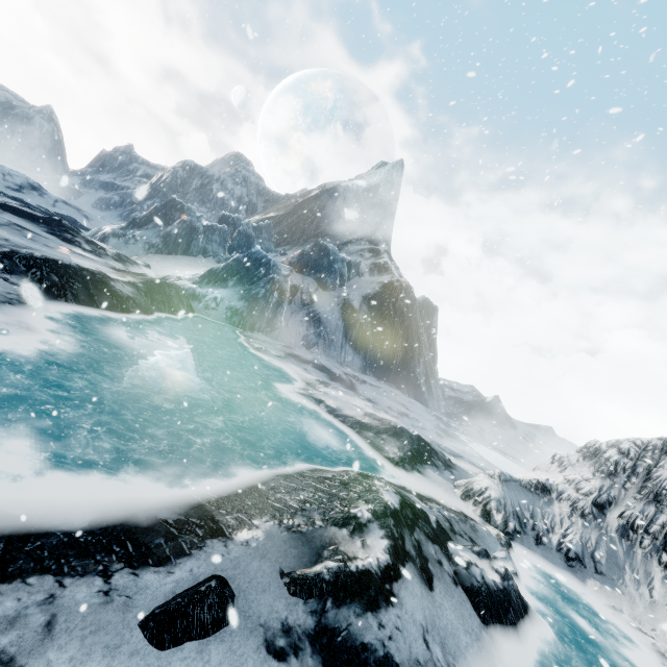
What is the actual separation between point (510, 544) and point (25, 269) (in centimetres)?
1560

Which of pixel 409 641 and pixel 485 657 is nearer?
pixel 409 641

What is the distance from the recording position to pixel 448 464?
12.4m

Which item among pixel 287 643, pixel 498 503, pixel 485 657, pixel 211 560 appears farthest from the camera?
pixel 498 503

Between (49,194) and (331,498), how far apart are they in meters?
59.0

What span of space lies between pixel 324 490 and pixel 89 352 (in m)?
6.68

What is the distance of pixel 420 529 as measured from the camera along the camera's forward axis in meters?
5.62

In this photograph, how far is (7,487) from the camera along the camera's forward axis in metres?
3.76

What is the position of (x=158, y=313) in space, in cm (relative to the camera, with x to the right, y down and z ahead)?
(-803, -93, 1534)

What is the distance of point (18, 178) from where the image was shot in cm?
4194

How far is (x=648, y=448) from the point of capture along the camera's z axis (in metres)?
11.2

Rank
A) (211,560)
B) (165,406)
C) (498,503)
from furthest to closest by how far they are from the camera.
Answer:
(498,503) > (165,406) > (211,560)

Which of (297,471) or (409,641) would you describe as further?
(297,471)

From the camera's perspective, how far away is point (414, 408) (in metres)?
23.3

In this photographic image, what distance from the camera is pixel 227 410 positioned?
29.6 feet

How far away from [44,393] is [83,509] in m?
3.21

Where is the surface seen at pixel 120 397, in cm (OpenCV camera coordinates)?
(-448, 135, 701)

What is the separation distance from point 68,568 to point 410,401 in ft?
77.1

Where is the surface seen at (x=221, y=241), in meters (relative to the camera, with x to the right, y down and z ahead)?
(-12.79, -10.53, 38.06)

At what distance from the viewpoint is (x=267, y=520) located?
176 inches

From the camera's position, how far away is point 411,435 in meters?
12.3

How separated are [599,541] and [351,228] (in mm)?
44890

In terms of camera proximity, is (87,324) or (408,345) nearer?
(87,324)
